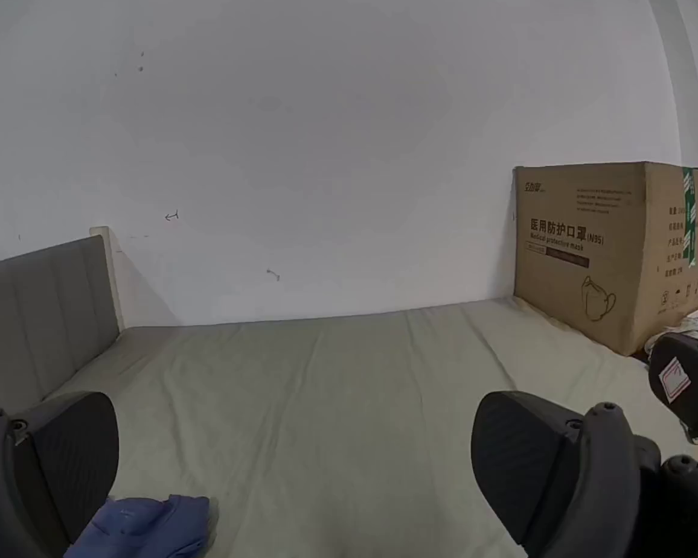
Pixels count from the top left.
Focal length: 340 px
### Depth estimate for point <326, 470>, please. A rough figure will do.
The depth of point <326, 470> is 50 cm.

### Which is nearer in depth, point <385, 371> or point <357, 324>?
In the depth comparison of point <385, 371> and point <357, 324>, the closer one is point <385, 371>.

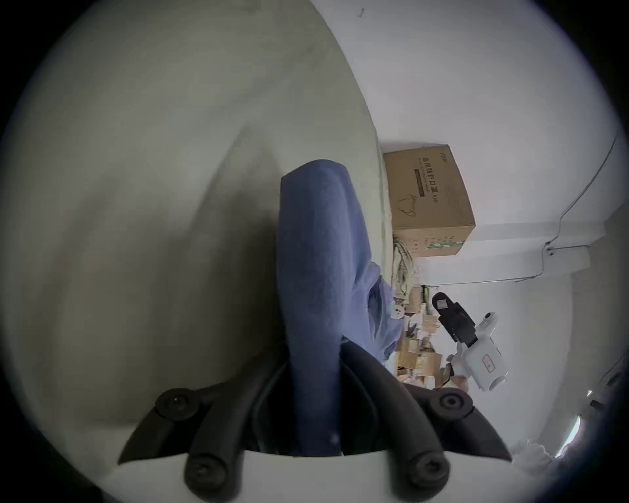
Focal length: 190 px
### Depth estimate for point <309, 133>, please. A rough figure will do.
The depth of point <309, 133> is 17 cm.

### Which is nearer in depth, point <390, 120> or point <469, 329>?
In the depth comparison of point <390, 120> and point <469, 329>, the closer one is point <469, 329>.

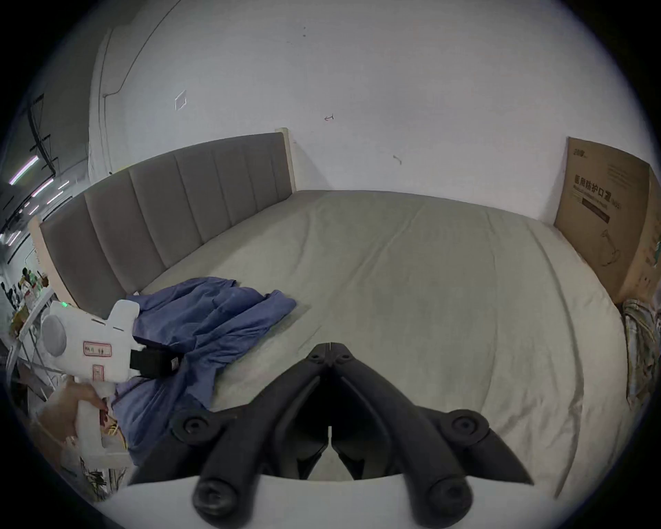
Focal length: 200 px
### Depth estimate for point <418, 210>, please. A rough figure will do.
The depth of point <418, 210> is 66 cm.

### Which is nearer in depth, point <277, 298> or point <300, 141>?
In the depth comparison of point <277, 298> and point <300, 141>, the closer one is point <277, 298>.

